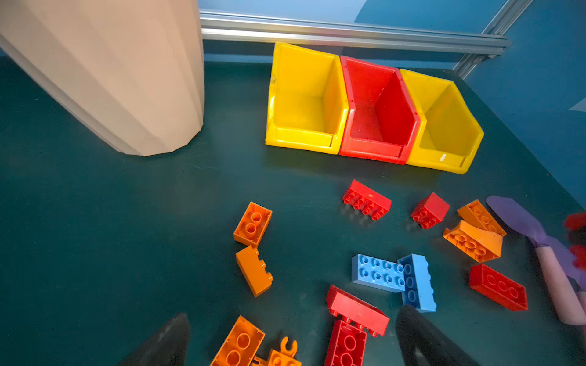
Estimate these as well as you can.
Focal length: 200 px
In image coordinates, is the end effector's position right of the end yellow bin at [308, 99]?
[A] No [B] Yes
A
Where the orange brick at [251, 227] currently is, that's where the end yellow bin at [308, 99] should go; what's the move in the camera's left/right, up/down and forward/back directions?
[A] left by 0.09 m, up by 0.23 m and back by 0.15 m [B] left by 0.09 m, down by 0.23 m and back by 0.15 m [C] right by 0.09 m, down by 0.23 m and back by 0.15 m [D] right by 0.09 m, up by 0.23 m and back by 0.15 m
B
